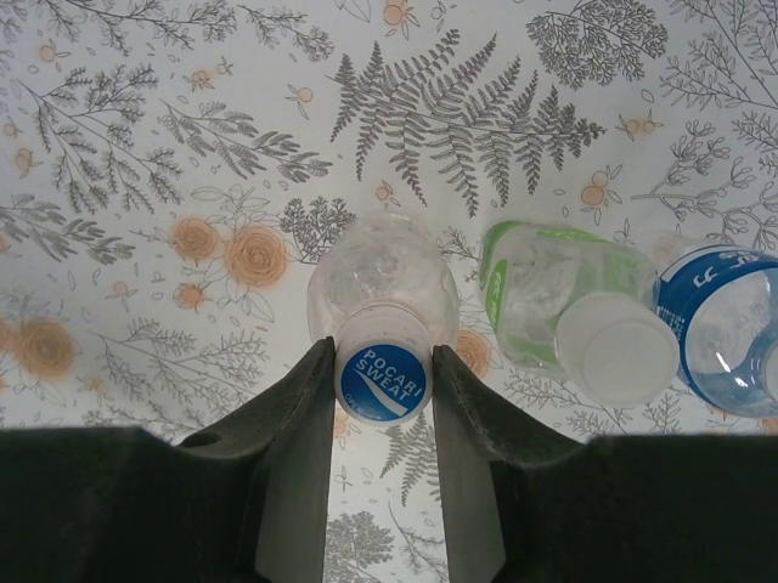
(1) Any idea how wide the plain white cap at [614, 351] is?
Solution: 3.7 cm
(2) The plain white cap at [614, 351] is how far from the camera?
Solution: 14.1 cm
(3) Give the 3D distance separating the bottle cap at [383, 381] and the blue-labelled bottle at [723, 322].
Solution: 14.9 cm
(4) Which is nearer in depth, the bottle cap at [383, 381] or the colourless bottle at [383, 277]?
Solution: the bottle cap
